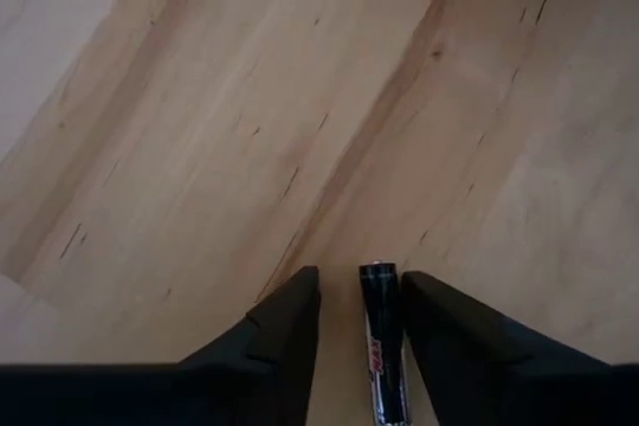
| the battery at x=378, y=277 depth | 4in. |
